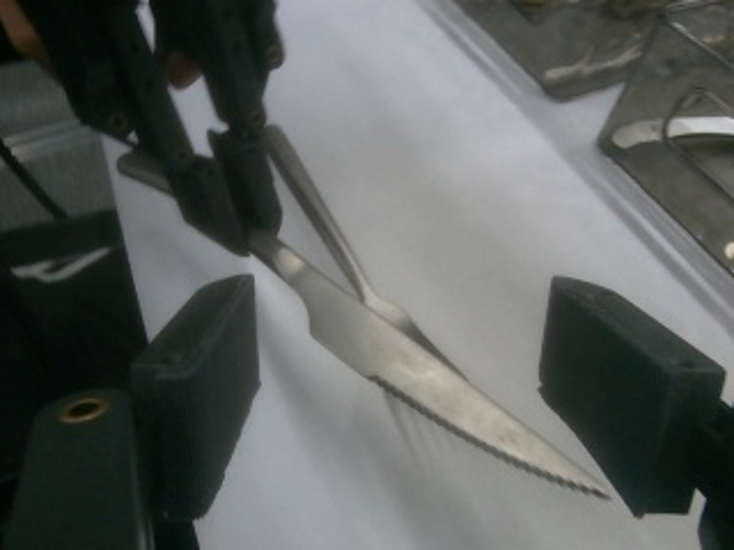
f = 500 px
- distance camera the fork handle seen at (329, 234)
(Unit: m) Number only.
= 0.249
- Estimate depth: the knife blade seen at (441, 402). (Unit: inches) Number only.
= 6.7
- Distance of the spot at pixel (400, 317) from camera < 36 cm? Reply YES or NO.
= YES
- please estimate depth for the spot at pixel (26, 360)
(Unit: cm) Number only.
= 24.6
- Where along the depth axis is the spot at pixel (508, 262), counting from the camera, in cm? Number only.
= 24.4
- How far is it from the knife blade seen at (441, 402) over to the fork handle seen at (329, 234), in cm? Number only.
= 11.0
